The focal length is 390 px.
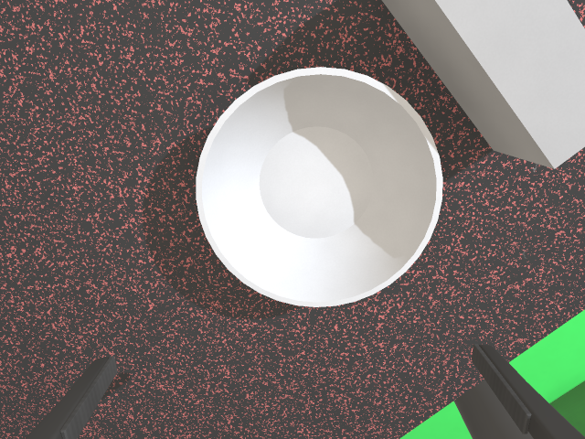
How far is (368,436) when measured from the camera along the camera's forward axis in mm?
279

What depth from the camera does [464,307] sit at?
245 mm

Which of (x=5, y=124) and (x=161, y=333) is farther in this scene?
(x=161, y=333)

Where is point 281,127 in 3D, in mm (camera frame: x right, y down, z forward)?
(-6, -49, 206)

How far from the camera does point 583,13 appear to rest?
0.631 feet

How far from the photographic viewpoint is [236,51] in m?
0.202

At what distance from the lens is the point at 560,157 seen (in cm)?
16.1

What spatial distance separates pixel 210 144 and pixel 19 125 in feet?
0.392

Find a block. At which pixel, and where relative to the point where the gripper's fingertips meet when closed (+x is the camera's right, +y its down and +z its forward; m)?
(507, 69), offset (0.083, -0.095, 0.048)

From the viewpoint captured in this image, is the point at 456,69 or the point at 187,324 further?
the point at 187,324

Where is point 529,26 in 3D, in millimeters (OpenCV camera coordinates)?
(89, -72, 146)

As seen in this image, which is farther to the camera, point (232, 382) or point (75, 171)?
point (232, 382)

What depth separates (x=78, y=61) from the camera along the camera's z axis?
20.5 cm

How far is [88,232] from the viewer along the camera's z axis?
9.27 inches

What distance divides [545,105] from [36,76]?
0.806ft

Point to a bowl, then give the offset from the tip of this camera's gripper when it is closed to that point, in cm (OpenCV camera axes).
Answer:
[319,187], offset (1.5, -5.5, 11.6)

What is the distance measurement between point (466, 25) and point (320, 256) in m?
0.132

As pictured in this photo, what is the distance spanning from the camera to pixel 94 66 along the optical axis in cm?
20.6

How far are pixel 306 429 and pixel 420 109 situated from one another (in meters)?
0.228
